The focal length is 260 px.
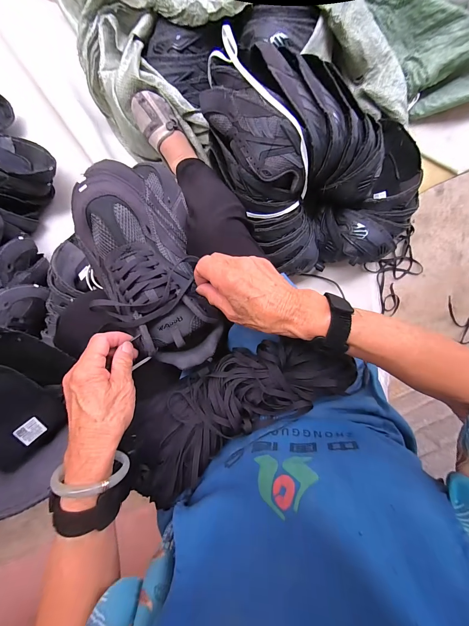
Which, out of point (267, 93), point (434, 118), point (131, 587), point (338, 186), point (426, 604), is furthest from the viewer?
point (434, 118)

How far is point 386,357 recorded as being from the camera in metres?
0.25

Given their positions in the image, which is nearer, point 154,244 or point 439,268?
point 154,244

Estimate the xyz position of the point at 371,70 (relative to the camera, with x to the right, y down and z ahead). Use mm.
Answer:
(322, -571, 623)

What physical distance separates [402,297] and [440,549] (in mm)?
740

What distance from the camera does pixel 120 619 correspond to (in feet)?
0.68

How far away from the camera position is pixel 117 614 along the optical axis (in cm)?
21.1

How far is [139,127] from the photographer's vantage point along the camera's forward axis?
1.916ft

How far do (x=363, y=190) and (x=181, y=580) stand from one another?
2.253ft

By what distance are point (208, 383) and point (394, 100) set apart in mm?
783

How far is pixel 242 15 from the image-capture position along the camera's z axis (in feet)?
1.79

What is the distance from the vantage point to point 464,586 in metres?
0.15

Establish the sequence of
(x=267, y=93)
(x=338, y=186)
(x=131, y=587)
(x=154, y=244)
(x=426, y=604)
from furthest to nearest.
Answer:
(x=338, y=186) > (x=267, y=93) > (x=154, y=244) > (x=131, y=587) > (x=426, y=604)

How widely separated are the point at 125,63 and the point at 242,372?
68.5 cm

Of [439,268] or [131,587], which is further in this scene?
[439,268]

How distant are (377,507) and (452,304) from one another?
2.764ft

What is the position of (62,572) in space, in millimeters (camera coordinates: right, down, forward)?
(-150, 226, 231)

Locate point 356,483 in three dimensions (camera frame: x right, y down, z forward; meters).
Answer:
(0.102, 0.142, 0.221)

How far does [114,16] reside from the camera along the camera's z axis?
58.1cm

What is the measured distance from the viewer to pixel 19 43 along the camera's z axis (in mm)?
643

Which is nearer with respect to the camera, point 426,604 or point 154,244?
point 426,604

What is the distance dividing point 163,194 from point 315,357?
33.6cm

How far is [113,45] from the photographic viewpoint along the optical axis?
59.7cm
